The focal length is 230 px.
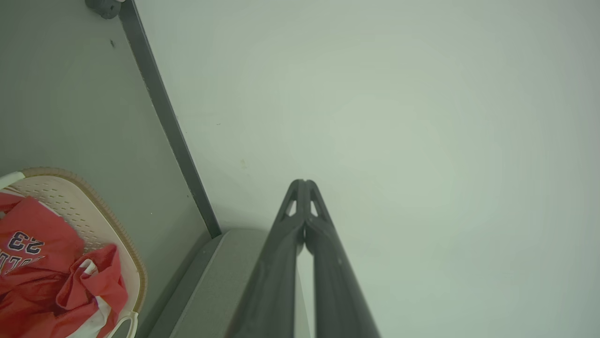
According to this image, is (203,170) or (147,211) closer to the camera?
(147,211)

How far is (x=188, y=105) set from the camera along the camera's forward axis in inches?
23.53

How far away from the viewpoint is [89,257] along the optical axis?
0.335 metres

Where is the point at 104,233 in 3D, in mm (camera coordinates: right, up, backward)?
(-326, -90, -352)

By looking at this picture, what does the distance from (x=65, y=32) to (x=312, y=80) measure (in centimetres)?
50.0

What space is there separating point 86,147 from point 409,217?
852 millimetres

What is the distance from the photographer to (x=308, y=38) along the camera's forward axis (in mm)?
495

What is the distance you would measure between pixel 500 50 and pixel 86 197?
0.812m

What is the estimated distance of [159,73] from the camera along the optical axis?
1.828ft

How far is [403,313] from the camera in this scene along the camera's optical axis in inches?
39.21

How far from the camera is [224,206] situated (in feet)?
2.542

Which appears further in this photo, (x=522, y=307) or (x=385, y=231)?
(x=522, y=307)

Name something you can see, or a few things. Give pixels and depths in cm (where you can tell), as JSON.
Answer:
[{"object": "clothing", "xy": [42, 254]}, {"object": "basket", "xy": [88, 213], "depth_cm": 32.9}]

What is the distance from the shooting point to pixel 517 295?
85.0 centimetres

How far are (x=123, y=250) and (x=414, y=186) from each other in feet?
2.313

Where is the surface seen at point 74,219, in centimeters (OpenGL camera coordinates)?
(-35.9, -6.4, -33.2)

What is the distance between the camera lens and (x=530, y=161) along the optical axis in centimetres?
56.8

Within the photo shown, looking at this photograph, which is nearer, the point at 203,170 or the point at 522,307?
the point at 203,170
